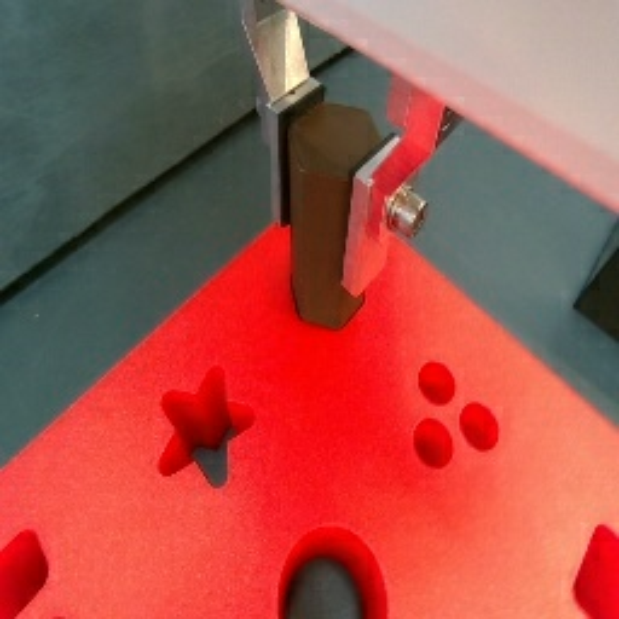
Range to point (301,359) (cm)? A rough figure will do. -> 16 cm
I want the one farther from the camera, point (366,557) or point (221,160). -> point (221,160)
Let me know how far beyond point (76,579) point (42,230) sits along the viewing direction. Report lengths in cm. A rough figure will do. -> 11 cm
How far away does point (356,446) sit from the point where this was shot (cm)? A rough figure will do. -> 14 cm
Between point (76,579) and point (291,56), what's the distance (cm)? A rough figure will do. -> 15 cm
